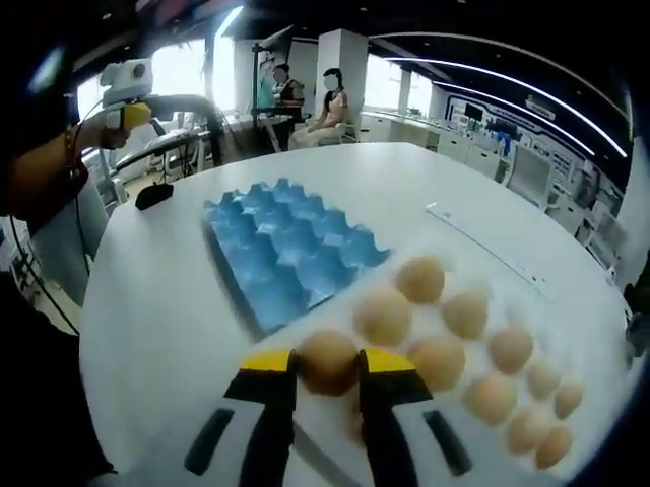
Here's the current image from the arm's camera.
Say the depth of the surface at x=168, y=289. about 184 millimeters
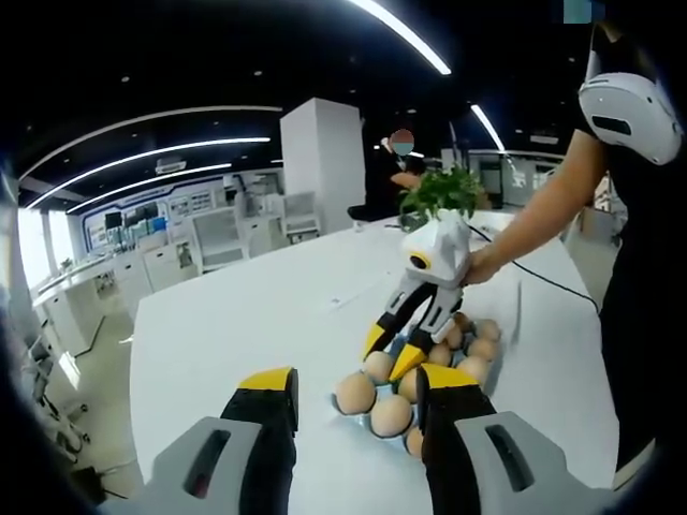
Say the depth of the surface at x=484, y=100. about 2807 millimeters
